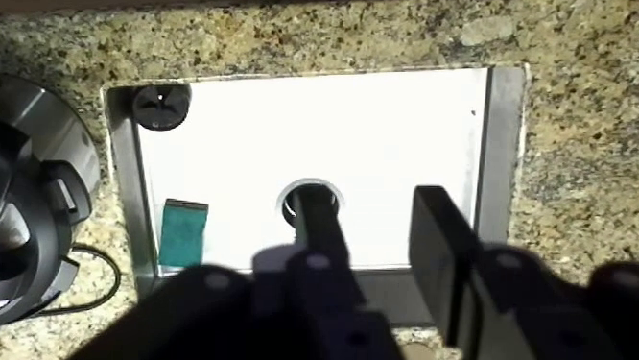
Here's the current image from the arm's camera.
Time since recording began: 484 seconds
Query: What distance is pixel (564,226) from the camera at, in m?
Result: About 0.978 m
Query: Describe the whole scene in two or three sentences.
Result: A brightly lit rectangular sink is set into a speckled granite countertop, with a round drain, a teal rectangular item and a dark round object inside it. A black and silver appliance with a black cord sits on the counter at the left. Dark gripper fingers reach in from the bottom of the view.
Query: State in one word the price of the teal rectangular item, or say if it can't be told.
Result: Unknown
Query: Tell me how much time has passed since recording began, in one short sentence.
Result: 484 seconds have passed since recording began.
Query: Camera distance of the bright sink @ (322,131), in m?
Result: About 1.075 m
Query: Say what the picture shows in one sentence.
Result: The picture shows a top-down view of a bright sink in a granite countertop, with a black gripper reaching over it.
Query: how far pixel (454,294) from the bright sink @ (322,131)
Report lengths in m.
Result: About 0.937 m
